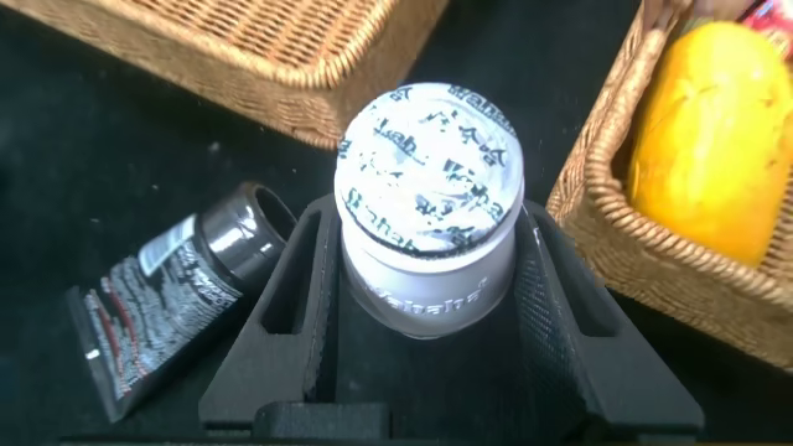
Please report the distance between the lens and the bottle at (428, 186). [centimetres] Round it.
8
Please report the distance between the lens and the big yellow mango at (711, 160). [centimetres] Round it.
16
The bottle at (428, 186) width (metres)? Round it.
0.04
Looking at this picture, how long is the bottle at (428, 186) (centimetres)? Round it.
7
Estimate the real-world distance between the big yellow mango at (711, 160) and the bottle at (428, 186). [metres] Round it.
0.15
